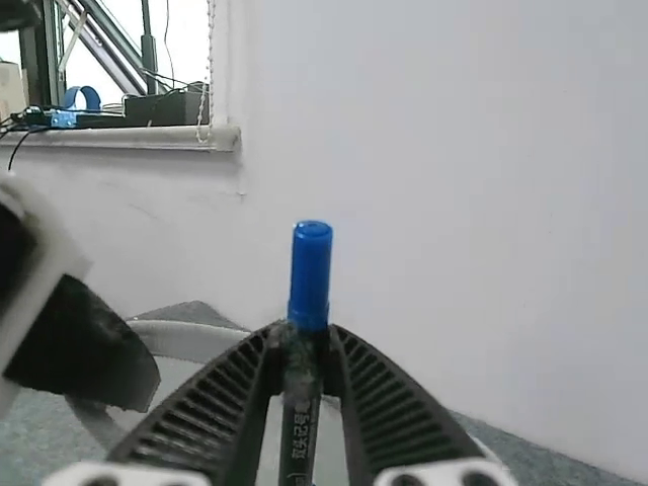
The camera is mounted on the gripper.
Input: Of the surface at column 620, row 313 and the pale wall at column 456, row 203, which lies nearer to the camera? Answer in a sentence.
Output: In this photo, of the surface at column 620, row 313 and the pale wall at column 456, row 203, the one closer to the camera is the surface at column 620, row 313.
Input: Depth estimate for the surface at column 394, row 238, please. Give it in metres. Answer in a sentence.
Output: The z-distance from the camera to the surface at column 394, row 238 is 0.512 metres.
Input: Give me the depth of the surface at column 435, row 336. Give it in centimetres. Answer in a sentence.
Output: The depth of the surface at column 435, row 336 is 51.3 centimetres.
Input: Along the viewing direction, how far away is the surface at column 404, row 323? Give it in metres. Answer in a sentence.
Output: From where the picture was taken, the surface at column 404, row 323 is about 0.533 metres away.
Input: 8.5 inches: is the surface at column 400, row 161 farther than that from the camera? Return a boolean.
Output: true
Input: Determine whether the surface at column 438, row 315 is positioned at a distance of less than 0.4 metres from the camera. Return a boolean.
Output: false
